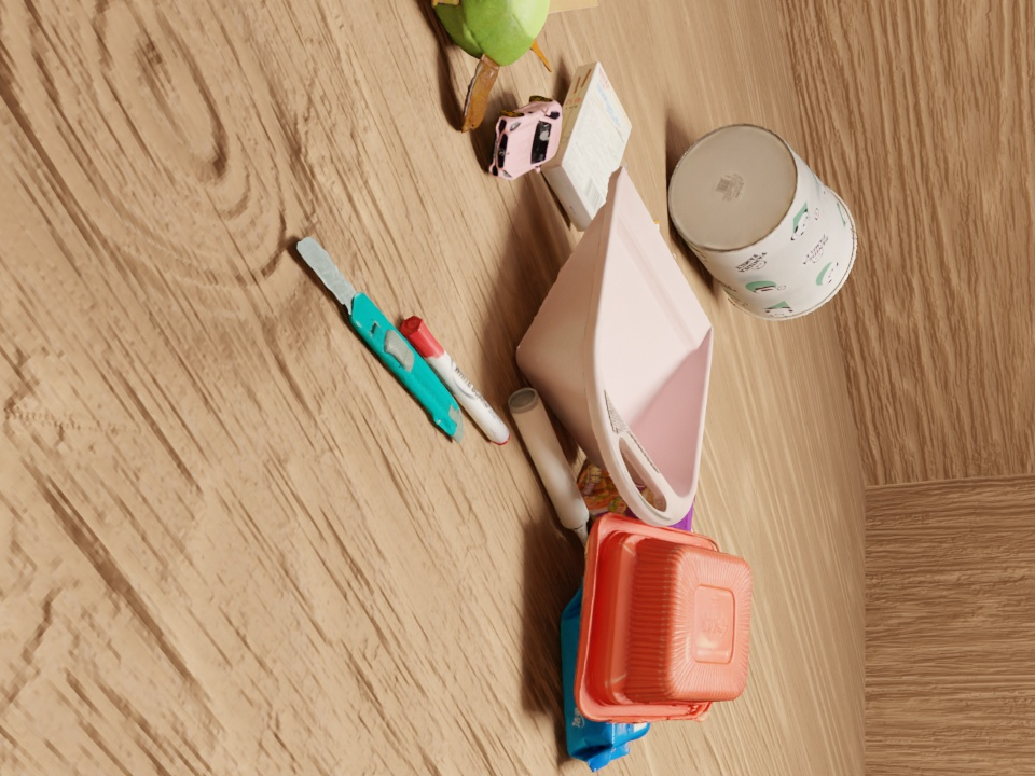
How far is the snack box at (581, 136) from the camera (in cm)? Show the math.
Opposite edges: (596, 61), (579, 230)
Real size ≈ 16.8 cm
Apparent size = √((596 − 579)² + (230 − 61)²) = 170 px
Focal length ≈ 990 px
Depth = focal length × real size / apparent size = 990 × 16.8 / 170 = 97.8 cm
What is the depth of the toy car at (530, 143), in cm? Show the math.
Opposite edges: (532, 96), (531, 171)
Real size ≈ 6.2 cm
Apparent size = √((532 − 531)² + (171 − 96)²) = 75 px
Depth = focal length × real size / apparent size = 990 × 6.2 / 75 = 81.8 cm
